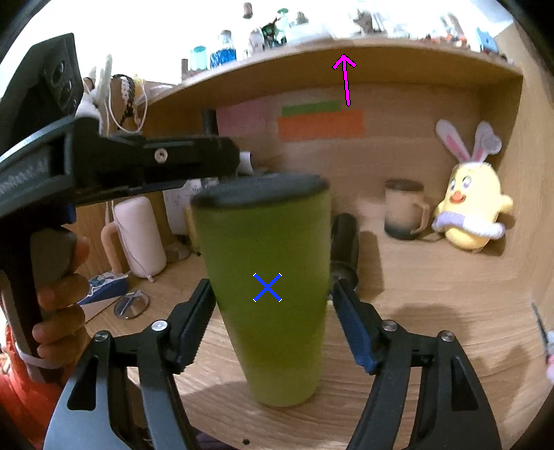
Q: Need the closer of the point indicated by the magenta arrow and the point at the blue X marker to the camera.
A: The point at the blue X marker
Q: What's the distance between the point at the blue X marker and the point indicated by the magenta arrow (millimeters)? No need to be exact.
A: 339 millimetres
